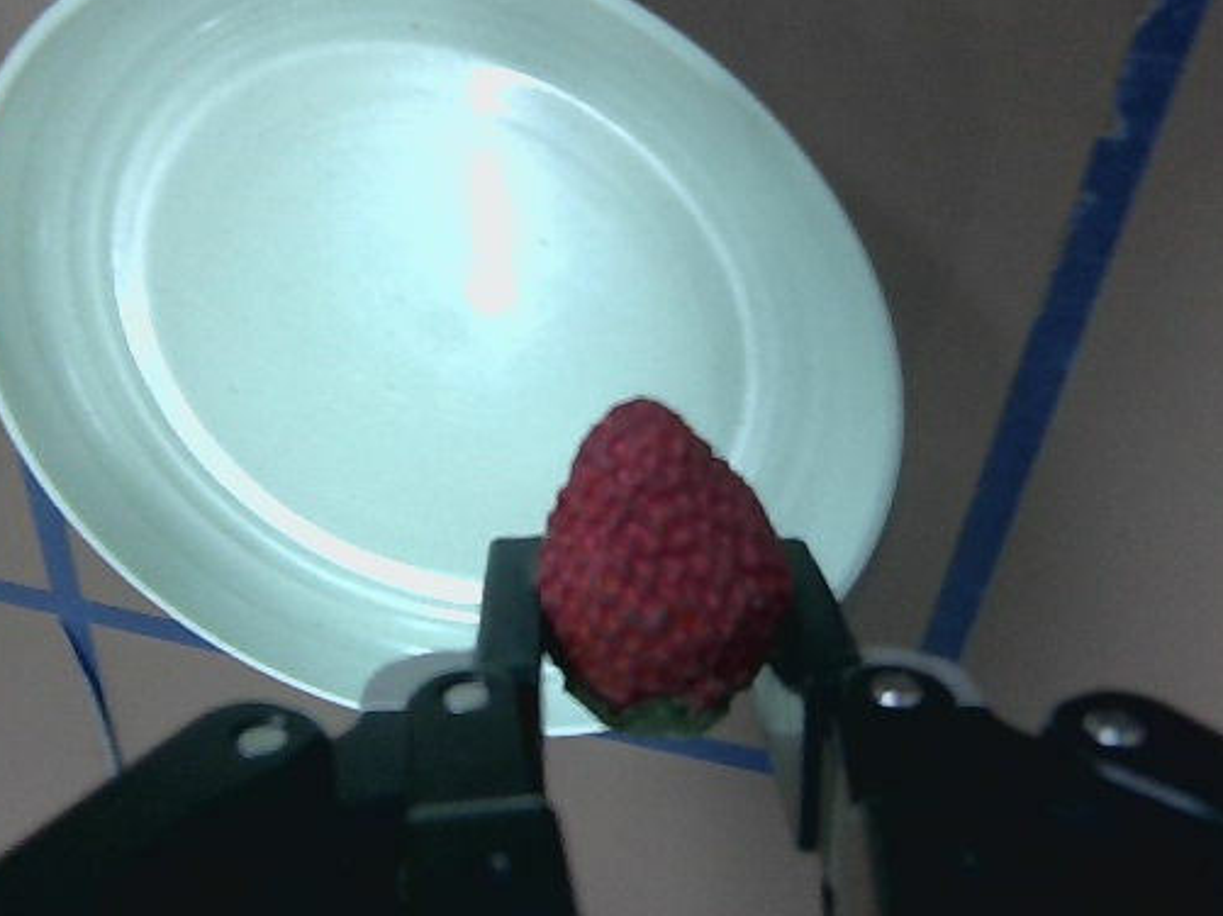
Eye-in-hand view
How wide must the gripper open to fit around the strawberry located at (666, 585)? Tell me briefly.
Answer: About 3.2 cm.
